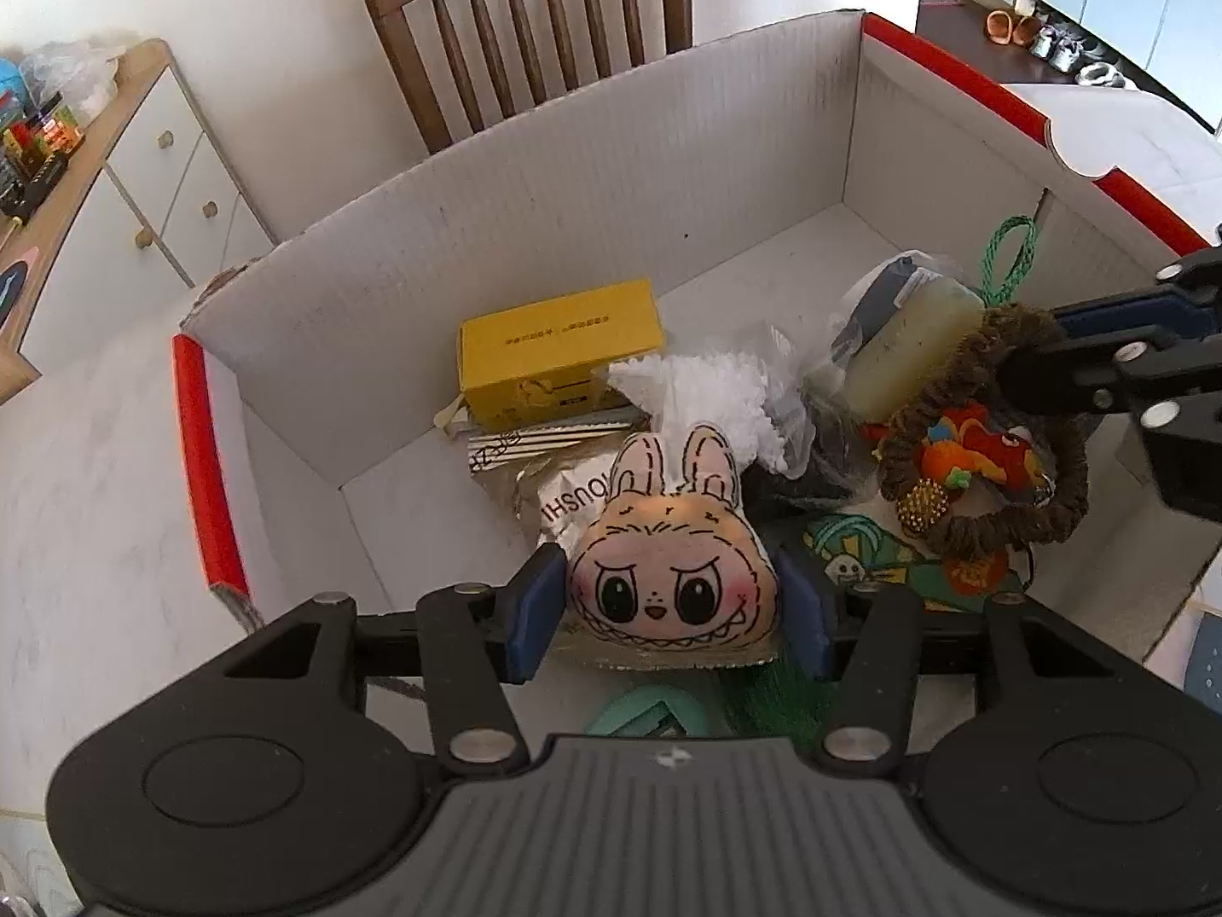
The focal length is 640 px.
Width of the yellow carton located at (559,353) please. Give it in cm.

4.0cm

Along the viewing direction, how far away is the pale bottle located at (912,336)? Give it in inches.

7.1in

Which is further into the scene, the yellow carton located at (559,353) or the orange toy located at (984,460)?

The yellow carton

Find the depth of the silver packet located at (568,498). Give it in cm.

18.2cm

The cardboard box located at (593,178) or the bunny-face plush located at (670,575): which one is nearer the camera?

The bunny-face plush

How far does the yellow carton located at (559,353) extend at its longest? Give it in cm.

6.9cm

